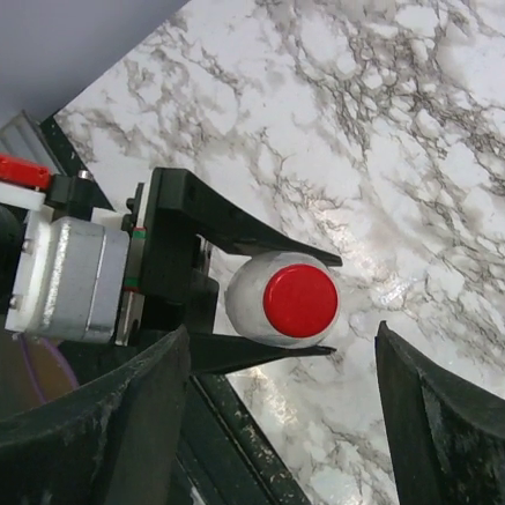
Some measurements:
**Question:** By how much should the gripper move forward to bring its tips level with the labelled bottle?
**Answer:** 1.3 in.

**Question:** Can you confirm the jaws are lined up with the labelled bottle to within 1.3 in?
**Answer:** Yep.

